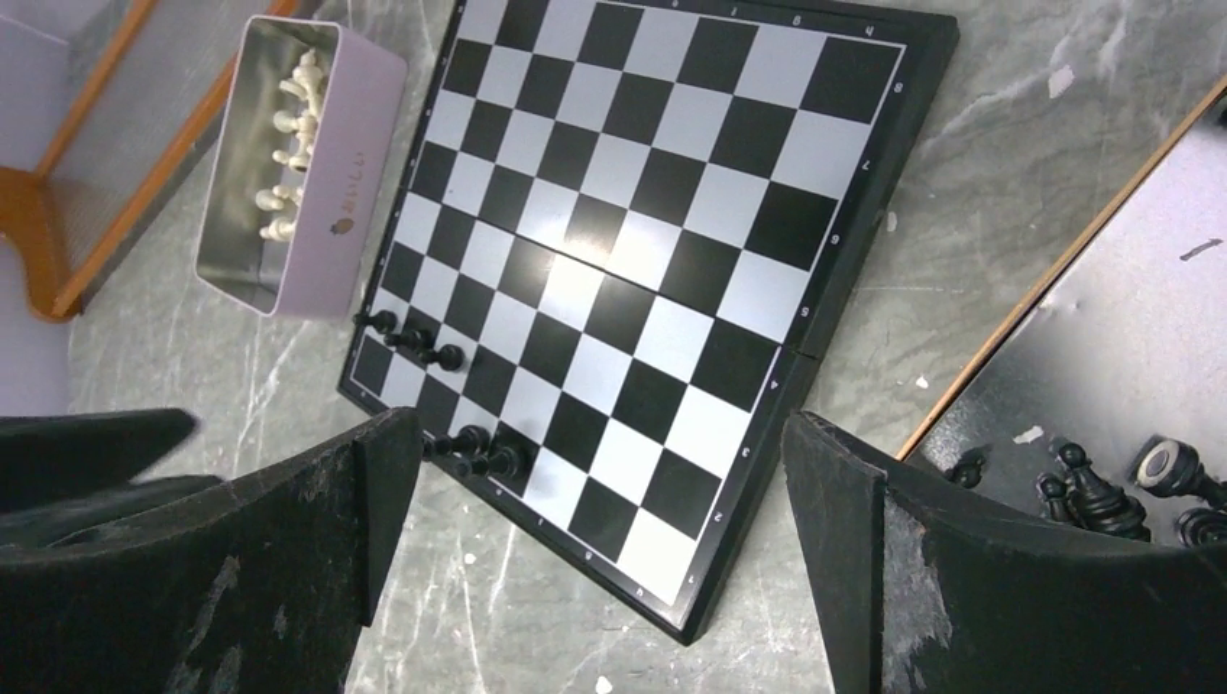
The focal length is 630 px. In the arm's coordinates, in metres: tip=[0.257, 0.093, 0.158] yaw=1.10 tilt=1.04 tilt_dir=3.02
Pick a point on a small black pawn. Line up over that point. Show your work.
Small black pawn: pixel (1169, 476)
Going straight down, the gripper lands at: (775, 409)
Gap right in the image: about 0.129 m
Gap up in the image: about -0.021 m
Image right, in the arm's axes = (cos(yaw), sin(yaw)) = (cos(1.10), sin(1.10)) = (0.454, 0.891)
Image up, in the arm's axes = (-sin(yaw), cos(yaw)) = (-0.891, 0.454)
Move = gap right * image right + gap up * image up = 0.129 * (0.454, 0.891) + (-0.021) * (-0.891, 0.454) = (0.077, 0.105) m
Target = tip + move = (0.257, 0.093) + (0.077, 0.105) = (0.334, 0.198) m
Length of the move = sqrt(0.077^2 + 0.105^2) = 0.130 m
Lined up to begin with (within 0.02 m)? 0.130 >= 0.02, so no
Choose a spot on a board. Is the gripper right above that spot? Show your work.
Board: pixel (661, 145)
Going straight down, the gripper lands at: (775, 409)
Gap right in the image: about -0.051 m
Gap up in the image: about 0.125 m
Image right, in the arm's axes = (cos(yaw), sin(yaw)) = (cos(1.10), sin(1.10)) = (0.454, 0.891)
Image up, in the arm's axes = (-sin(yaw), cos(yaw)) = (-0.891, 0.454)
Move = gap right * image right + gap up * image up = -0.051 * (0.454, 0.891) + 0.125 * (-0.891, 0.454) = (-0.135, 0.011) m
Target = tip + move = (0.257, 0.093) + (-0.135, 0.011) = (0.122, 0.104) m
Length of the move = sqrt((-0.135)^2 + 0.011^2) = 0.135 m
Lined up (within 0.02 m)? 0.135 >= 0.02, so no
